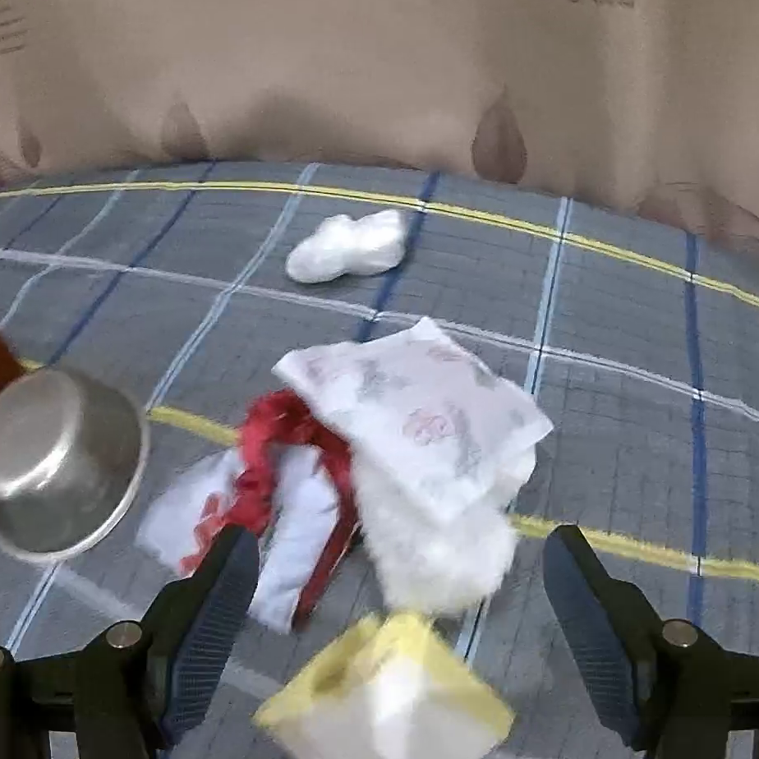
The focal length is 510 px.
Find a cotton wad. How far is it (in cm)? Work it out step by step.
Location: (349, 246)
Opposite edges: (288, 255), (406, 237)
Size in the image = sqrt((406 - 288)^2 + (255 - 237)^2) = 119 px
Real size: about 7.7 cm
Distance from the camera = focal length * real size / size in the image = 510 * 7.7 / 119 = 33.0 cm
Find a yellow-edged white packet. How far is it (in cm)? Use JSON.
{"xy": [387, 723], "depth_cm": 15.3}
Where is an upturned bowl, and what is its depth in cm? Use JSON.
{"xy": [62, 462], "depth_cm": 20.8}
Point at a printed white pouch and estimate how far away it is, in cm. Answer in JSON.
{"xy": [426, 418], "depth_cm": 17.1}
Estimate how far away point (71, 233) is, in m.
0.388
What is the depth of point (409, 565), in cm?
17.0
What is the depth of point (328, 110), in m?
0.353
